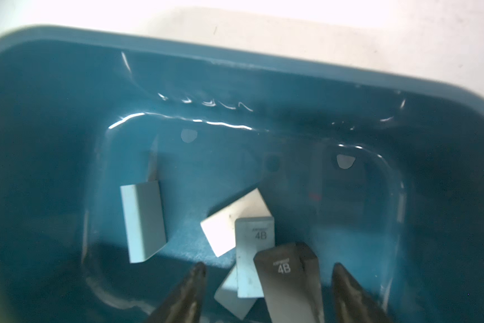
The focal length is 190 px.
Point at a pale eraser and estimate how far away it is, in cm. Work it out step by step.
Location: (142, 200)
Endpoints: (139, 183), (148, 257)
Apparent size = √((148 - 139)² + (257 - 183)²) = 75 px
Real size ≈ 4.5 cm
Distance = focal length · real size / apparent size = 190 · 4.5 / 75 = 11.4 cm
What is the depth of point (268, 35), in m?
0.138
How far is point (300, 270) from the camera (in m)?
0.106
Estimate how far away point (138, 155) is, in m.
0.139
